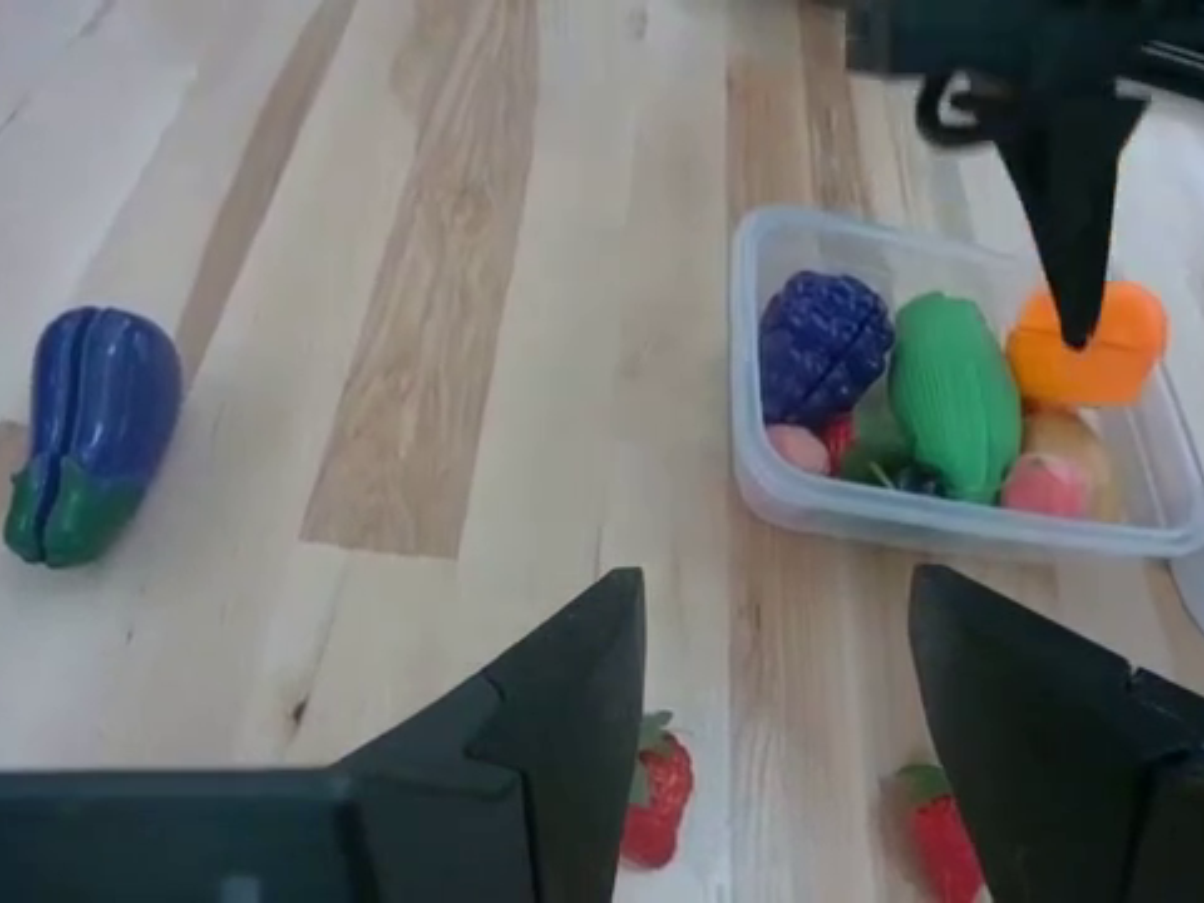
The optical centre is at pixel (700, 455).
Operator: Estimate where the eggplant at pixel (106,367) is relative to the camera in 3D, returning x, y, z in centimetres with axes x forward, y right, z up.
Robot: (21.7, -16.1, 2.4)
